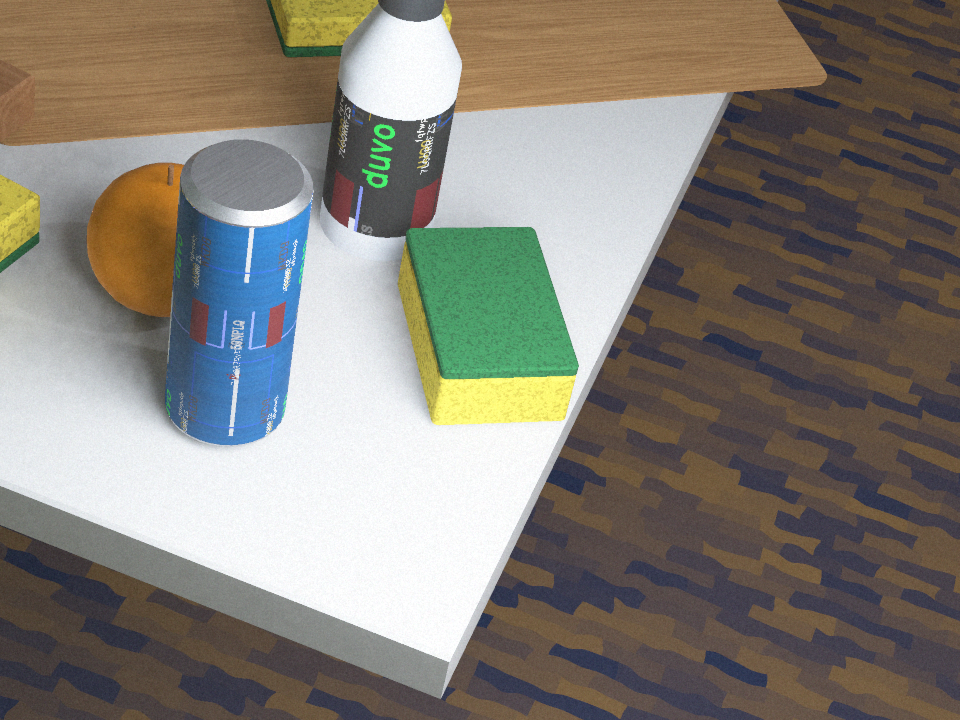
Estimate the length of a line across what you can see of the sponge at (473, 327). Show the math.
Real size ≈ 7.0 cm
Opposite edges: (412, 342), (559, 306)
Apparent size = √((559 − 412)² + (342 − 306)²) = 151 px
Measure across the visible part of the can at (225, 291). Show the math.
Real size ≈ 5.2 cm
Opposite edges: (172, 287), (299, 298)
Apparent size = √((299 − 172)² + (298 − 287)²) = 127 px
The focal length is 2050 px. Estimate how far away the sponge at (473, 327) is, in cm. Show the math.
Depth = focal length × real size ÷ apparent size = 2050 × 7.0 ÷ 151 = 95.0 cm
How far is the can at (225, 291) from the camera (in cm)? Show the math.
Depth = focal length × real size ÷ apparent size = 2050 × 5.2 ÷ 127 = 83.9 cm
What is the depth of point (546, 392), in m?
0.917
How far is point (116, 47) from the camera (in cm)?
108.4
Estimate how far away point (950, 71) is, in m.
2.413
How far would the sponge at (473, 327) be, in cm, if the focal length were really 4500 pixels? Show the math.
Depth = focal length × real size ÷ apparent size = 4500 × 7.0 ÷ 151 = 208.6 cm
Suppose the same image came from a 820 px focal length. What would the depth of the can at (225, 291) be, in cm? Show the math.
Depth = focal length × real size ÷ apparent size = 820 × 5.2 ÷ 127 = 33.6 cm
